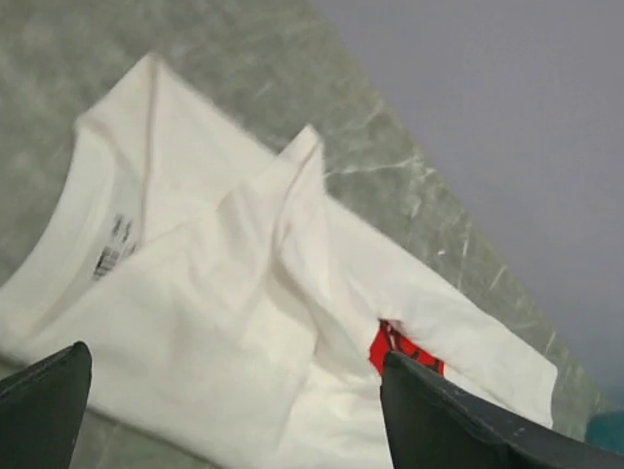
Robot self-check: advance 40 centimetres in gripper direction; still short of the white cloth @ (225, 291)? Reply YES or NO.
NO

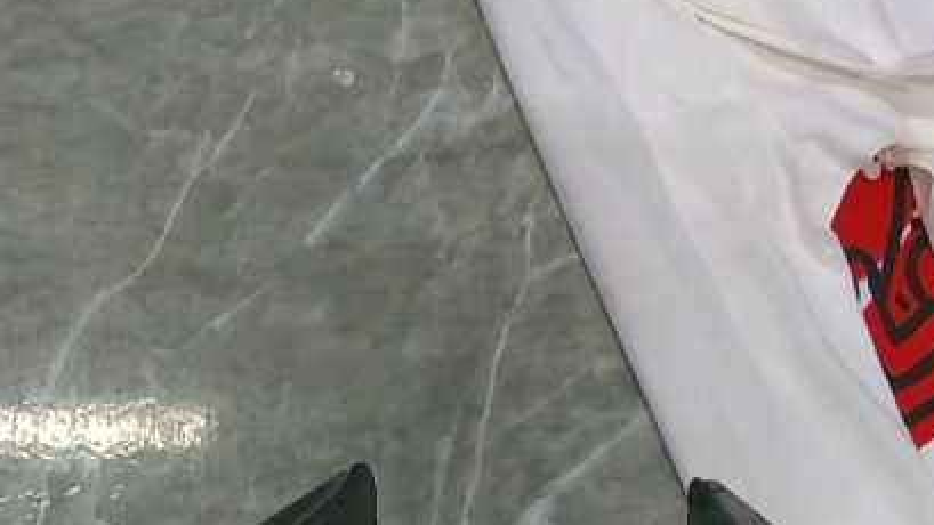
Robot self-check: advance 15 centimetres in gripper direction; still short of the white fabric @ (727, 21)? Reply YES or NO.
YES

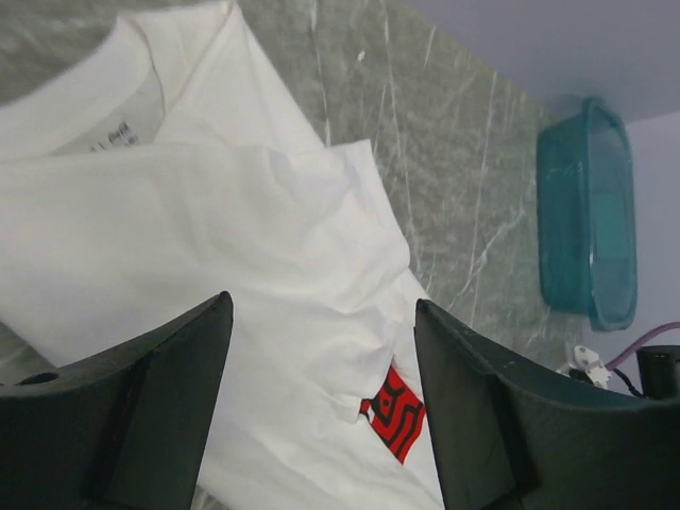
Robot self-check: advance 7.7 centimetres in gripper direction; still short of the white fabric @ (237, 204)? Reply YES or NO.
YES

